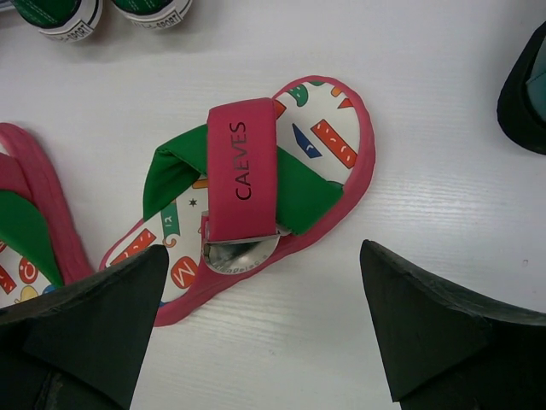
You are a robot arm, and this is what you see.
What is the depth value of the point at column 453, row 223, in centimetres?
25.6 cm
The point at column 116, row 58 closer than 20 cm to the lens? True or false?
false
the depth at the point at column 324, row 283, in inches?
10.7 in
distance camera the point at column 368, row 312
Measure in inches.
10.4 in
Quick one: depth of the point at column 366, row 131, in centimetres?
24.1 cm
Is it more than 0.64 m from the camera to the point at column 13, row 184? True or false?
false
